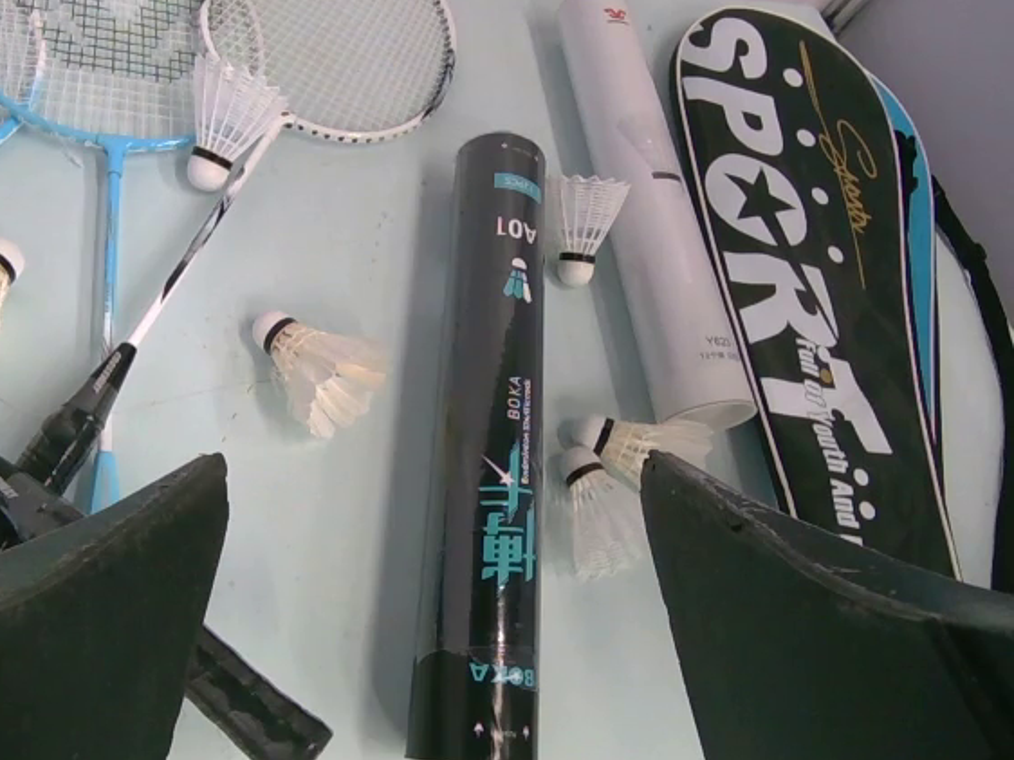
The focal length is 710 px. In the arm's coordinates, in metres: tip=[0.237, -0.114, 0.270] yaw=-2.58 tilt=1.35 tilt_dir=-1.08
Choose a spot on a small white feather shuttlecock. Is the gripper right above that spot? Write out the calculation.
Small white feather shuttlecock: at (607, 520)
Where the gripper would land: (294, 632)
Offset right in the picture: about 0.186 m
Offset up in the picture: about 0.073 m
Picture right, in the arm's axes = (cos(yaw), sin(yaw)) = (cos(-2.58), sin(-2.58)) = (-0.846, -0.533)
Picture up, in the arm's axes = (-sin(yaw), cos(yaw)) = (0.533, -0.846)
Move = offset right * picture right + offset up * picture up = 0.186 * (-0.846, -0.533) + 0.073 * (0.533, -0.846) = (-0.118, -0.161) m
New position = tip + move = (0.237, -0.114) + (-0.118, -0.161) = (0.119, -0.275) m
Length of the move = sqrt((-0.118)^2 + (-0.161)^2) = 0.200 m
Lined up (within 0.02 m)? 0.200 >= 0.02, so no
